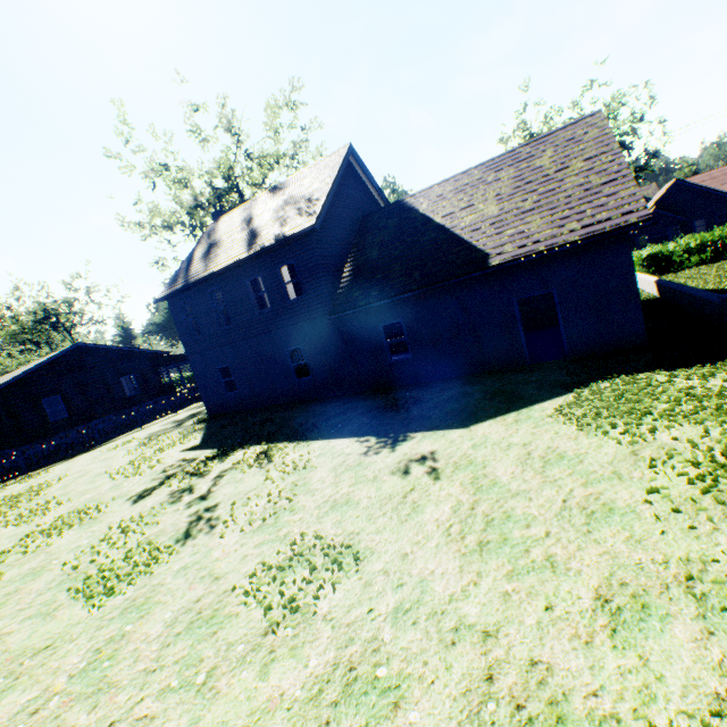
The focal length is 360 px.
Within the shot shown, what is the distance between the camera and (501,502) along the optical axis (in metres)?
5.29

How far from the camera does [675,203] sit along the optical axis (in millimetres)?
43219

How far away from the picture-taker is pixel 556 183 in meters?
12.2

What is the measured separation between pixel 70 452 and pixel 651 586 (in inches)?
1008

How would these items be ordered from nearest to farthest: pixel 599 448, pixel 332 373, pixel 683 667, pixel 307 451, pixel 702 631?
pixel 683 667, pixel 702 631, pixel 599 448, pixel 307 451, pixel 332 373

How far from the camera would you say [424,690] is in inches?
122

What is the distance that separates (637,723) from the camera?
2.49m

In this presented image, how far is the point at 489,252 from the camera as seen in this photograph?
1194 centimetres

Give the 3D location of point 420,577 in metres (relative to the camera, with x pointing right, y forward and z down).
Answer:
(0.68, 4.32, 2.55)

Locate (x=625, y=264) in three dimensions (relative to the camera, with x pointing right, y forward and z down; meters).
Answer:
(7.31, 10.15, -2.77)

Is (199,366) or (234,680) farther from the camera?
(199,366)

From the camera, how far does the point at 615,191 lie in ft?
34.9

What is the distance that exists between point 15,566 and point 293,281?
12.0m

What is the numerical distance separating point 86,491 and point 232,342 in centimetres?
850

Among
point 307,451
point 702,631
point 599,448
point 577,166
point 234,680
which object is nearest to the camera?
point 702,631

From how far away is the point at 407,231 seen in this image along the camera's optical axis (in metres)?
15.5

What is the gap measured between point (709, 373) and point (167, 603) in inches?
418

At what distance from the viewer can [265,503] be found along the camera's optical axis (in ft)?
24.5

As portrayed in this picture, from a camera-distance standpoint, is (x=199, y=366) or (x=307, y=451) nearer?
(x=307, y=451)

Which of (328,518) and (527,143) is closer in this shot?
(328,518)

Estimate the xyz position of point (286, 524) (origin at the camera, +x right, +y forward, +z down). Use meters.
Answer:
(-1.36, 6.43, 2.84)

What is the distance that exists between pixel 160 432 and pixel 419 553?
19.3 m

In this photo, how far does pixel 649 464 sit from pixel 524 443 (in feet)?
6.59
